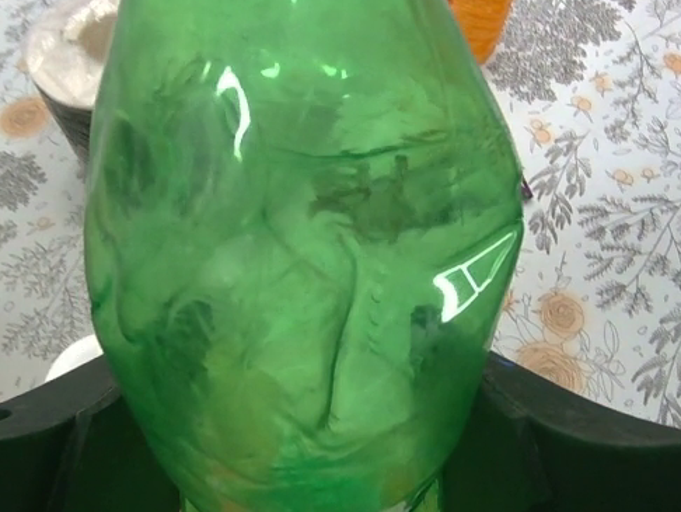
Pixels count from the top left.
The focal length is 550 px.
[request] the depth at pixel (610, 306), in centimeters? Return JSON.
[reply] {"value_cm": 34.9}
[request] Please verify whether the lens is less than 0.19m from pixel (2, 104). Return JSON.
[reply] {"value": false}
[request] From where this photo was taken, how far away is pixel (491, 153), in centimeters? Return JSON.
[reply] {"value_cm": 7.2}
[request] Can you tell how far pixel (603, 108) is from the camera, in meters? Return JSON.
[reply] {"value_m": 0.421}
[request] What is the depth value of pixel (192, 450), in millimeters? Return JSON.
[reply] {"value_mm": 69}
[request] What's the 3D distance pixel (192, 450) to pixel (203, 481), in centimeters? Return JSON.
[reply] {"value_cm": 0.5}
